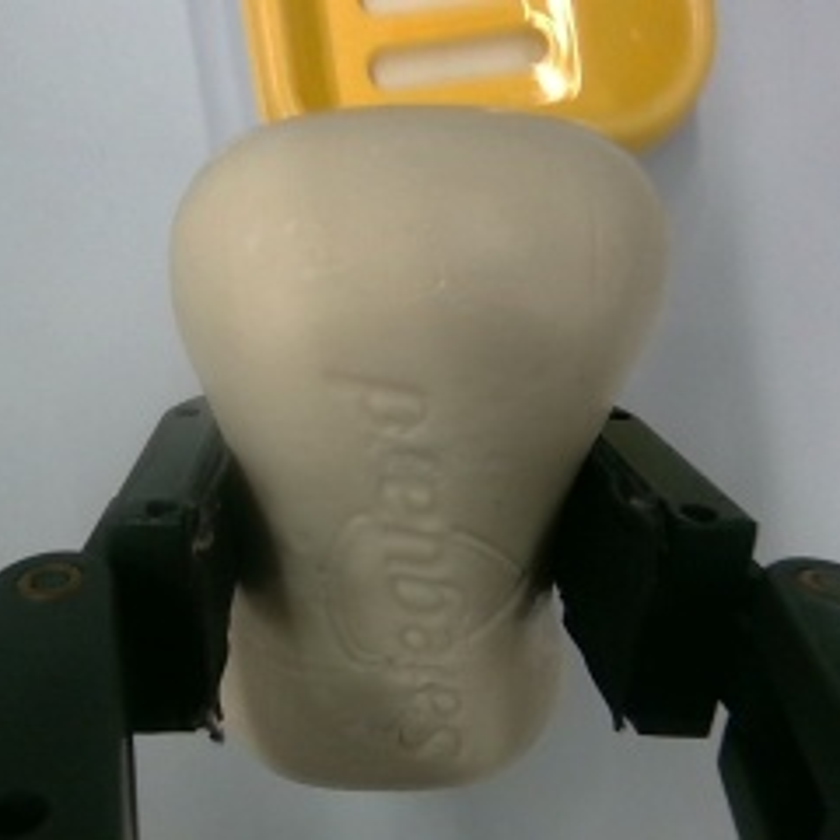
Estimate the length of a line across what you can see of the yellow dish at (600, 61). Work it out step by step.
True size ≈ 9.0 cm
Opposite edges: (257, 75), (705, 75)
Apparent size = 705 - 257 = 448 px
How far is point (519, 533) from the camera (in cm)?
7.4
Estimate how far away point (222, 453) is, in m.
0.078
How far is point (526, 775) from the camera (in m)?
0.204
